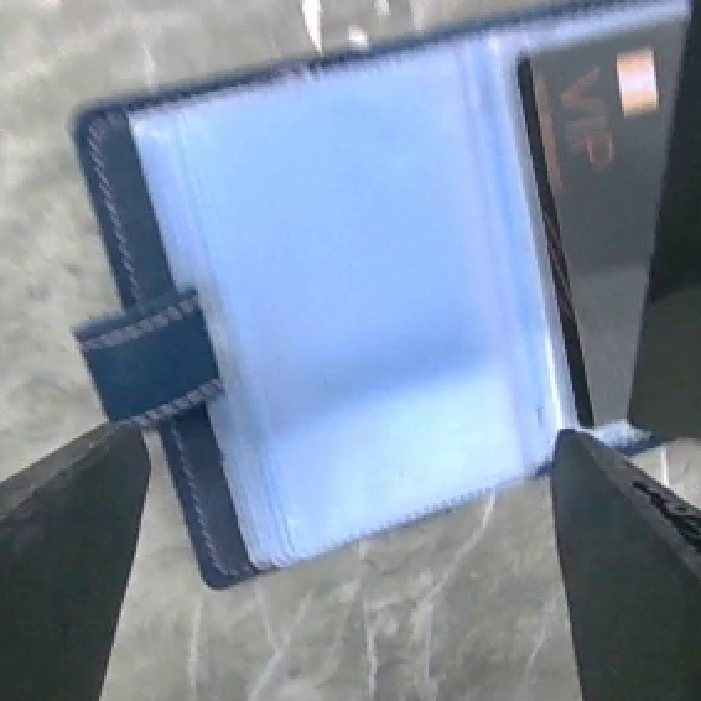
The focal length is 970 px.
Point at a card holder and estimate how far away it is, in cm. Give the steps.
Location: (333, 343)
Endpoints: (359, 52), (455, 503)
Size in the image = sqrt((455 - 359)^2 + (503 - 52)^2) = 461 px
Physical size: about 9.8 cm
Depth = focal length * physical size / size in the image = 970 * 9.8 / 461 = 20.6 cm
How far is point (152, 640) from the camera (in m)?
0.21
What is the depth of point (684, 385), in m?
0.16
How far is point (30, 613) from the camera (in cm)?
10.3
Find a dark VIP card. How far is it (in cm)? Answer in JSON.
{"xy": [598, 95], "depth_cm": 20.2}
